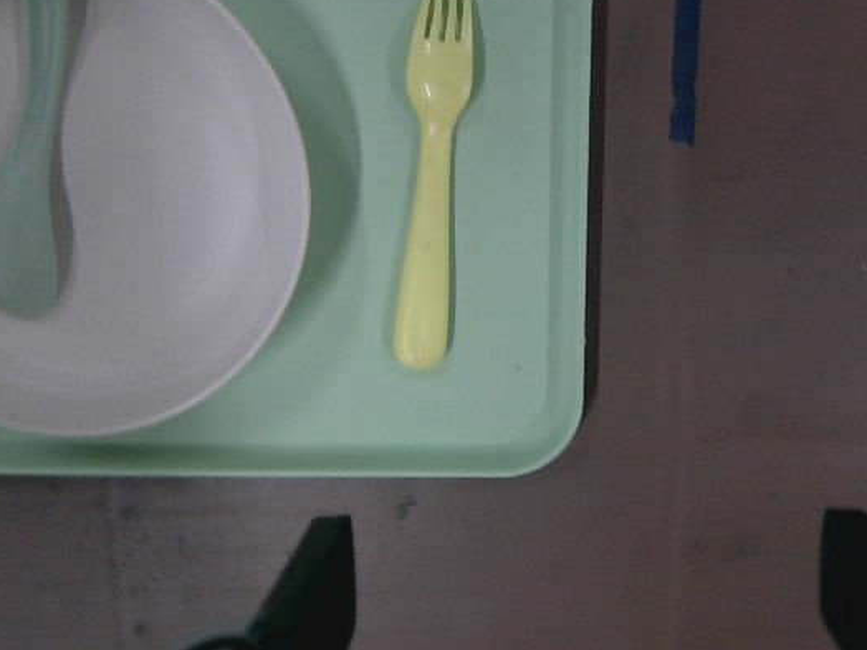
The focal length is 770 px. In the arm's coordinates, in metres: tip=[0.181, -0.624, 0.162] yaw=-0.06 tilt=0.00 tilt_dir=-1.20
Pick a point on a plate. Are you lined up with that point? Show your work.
Plate: pixel (182, 156)
Spot straight below the gripper: (557, 350)
Offset right in the image ≈ -0.150 m
Offset up in the image ≈ 0.086 m
Image right, in the arm's axes = (cos(yaw), sin(yaw)) = (cos(-0.06), sin(-0.06)) = (0.998, -0.060)
Image up, in the arm's axes = (-sin(yaw), cos(yaw)) = (0.060, 0.998)
Move = offset right × image right + offset up × image up = -0.150 × (0.998, -0.060) + 0.086 × (0.060, 0.998) = (-0.145, 0.095) m
New position = tip + move = (0.181, -0.624) + (-0.145, 0.095) = (0.036, -0.529) m
Length of the move = √((-0.145)² + 0.095²) = 0.173 m
Lined up (within 0.02 m)? 0.173 ≥ 0.02, so no
